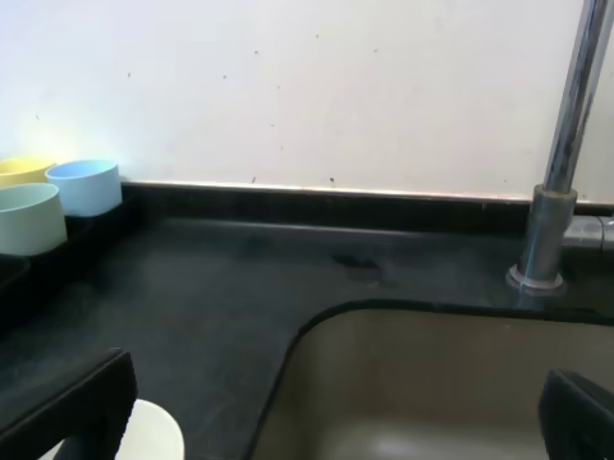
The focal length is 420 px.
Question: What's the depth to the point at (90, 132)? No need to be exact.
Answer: The point at (90, 132) sits about 22in away.

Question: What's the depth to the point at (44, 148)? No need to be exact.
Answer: The point at (44, 148) sits about 23in away.

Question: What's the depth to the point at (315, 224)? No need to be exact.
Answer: The point at (315, 224) sits about 21in away.

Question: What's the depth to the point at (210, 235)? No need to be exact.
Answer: The point at (210, 235) sits about 21in away.

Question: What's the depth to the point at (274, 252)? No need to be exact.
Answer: The point at (274, 252) sits about 19in away.

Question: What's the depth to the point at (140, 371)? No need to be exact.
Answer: The point at (140, 371) sits about 13in away.

